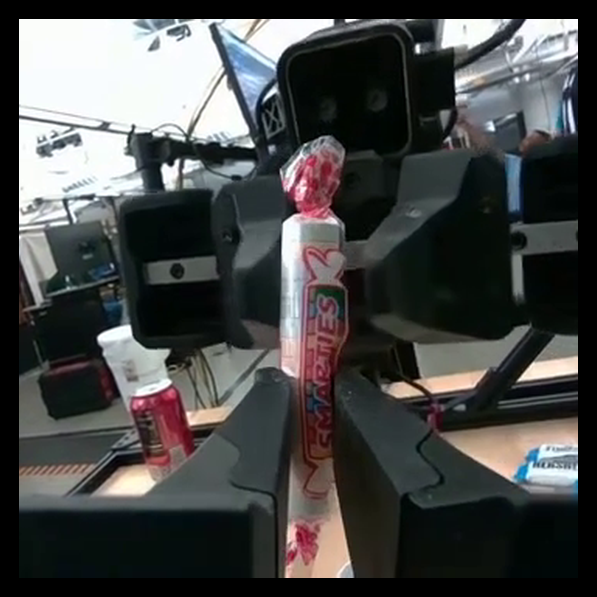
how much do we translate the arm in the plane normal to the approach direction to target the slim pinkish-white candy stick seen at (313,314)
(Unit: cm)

0.1 cm to the right; 1.7 cm up

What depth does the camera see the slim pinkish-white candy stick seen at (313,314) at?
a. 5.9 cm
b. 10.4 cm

b. 10.4 cm

